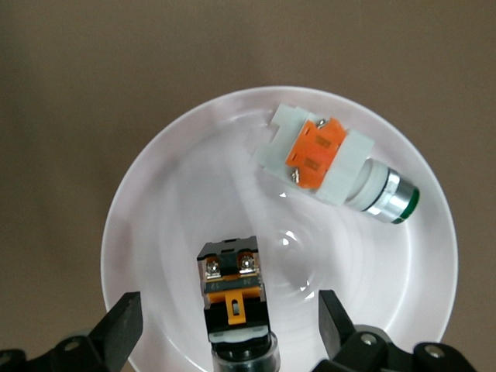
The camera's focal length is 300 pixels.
Q: The white plate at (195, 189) — how far ahead of the fingertips along the approach axis (inches)? Digits only.
A: 0.4
Q: Lining up with the white plate — what's the left/right and up/down move for the gripper (inches)? Digits only. Use signs: + is right and down.
A: [-0.7, -2.3]
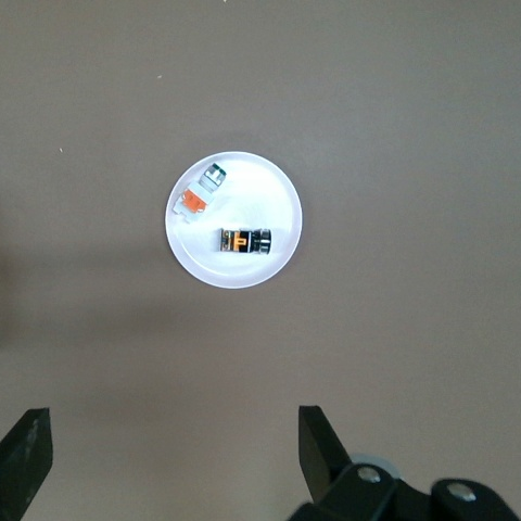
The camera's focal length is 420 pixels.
Q: The white plate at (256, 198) — how far ahead of the fingertips along the approach axis (inches)? Digits only.
A: 16.7
Q: Lining up with the white plate — what's the left/right and up/down move for the gripper (inches)? Digits only. Count right and down as positive.
A: [3.5, -3.9]
